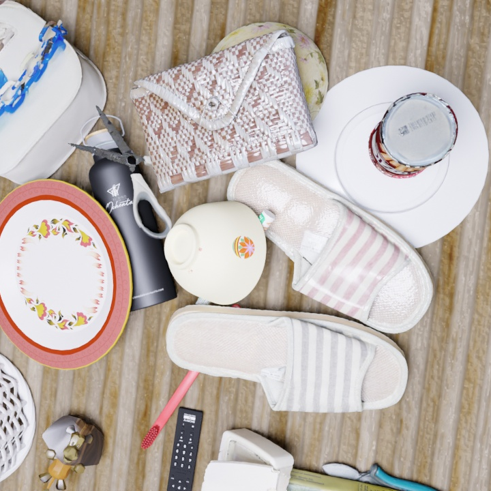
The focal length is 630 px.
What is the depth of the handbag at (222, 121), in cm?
65.7
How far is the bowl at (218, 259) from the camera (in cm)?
68.5
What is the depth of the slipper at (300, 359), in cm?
69.7
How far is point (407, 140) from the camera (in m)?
0.591
